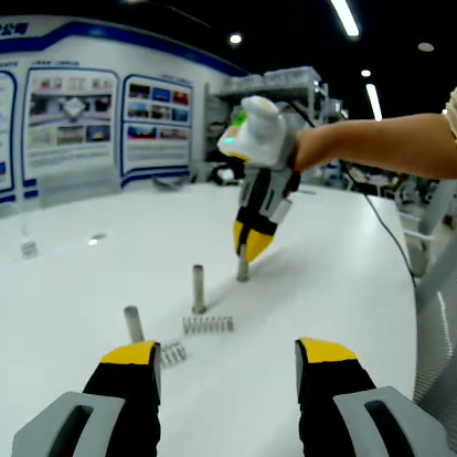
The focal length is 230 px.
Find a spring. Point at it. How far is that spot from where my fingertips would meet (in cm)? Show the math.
Where the fingertips would meet: at (229, 342), depth ≈ 11.6 cm
Spring: at (201, 323), depth ≈ 23.6 cm
Forward = object depth − fingertip depth = 23.6 − 11.6 = 12.0 cm
Right of the fingertips ≈ -2.7 cm
Down from the fingertips ≈ 3.8 cm
Distance = √(forward² + right² + down²) = √(12.0² + (-2.7)² + 3.8²) = 12.9 cm
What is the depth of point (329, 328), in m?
0.23
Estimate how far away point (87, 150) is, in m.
1.80
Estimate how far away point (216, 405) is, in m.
0.14
